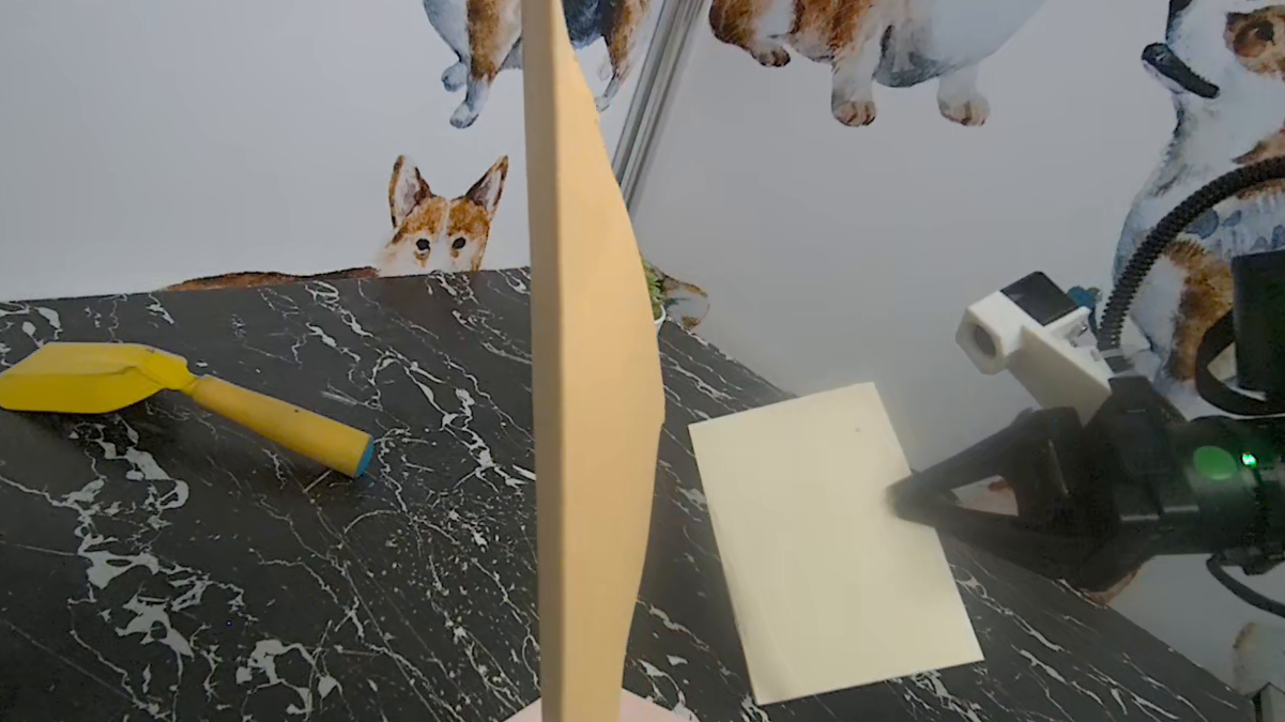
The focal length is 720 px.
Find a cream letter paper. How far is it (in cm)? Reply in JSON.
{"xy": [815, 540], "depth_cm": 35.2}
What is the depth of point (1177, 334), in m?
0.586
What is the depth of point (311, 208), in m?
0.615
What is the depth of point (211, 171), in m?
0.543
